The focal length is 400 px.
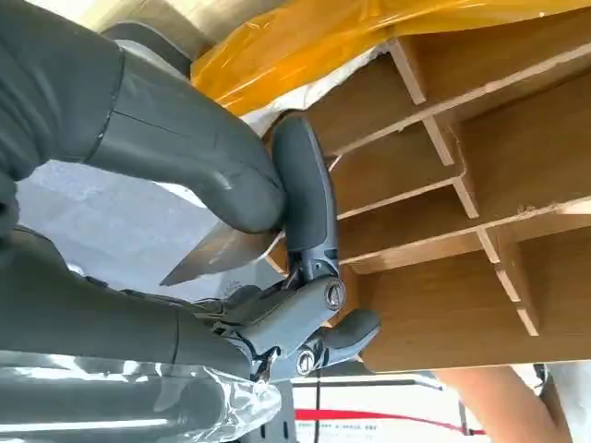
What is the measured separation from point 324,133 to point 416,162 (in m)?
0.037

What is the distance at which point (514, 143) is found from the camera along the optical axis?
6.17 inches

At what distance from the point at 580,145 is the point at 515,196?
0.088 ft

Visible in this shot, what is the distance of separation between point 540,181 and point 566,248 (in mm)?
77

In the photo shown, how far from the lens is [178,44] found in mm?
207

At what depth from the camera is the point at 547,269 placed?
200mm

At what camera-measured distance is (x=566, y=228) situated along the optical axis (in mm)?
200

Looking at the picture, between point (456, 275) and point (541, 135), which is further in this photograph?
point (456, 275)

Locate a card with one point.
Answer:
(212, 255)

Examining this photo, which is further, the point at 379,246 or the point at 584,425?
the point at 584,425

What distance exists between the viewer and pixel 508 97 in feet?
0.532

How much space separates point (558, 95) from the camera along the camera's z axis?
153 mm

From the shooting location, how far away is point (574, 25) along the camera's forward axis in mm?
109

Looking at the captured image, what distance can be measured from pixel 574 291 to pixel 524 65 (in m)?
0.127

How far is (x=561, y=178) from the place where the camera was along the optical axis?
0.140 m

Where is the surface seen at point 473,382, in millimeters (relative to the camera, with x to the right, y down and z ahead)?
(291, 265, 649)

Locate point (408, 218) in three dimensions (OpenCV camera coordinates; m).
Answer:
(0.050, -0.001, 0.176)

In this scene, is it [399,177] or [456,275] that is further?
[456,275]
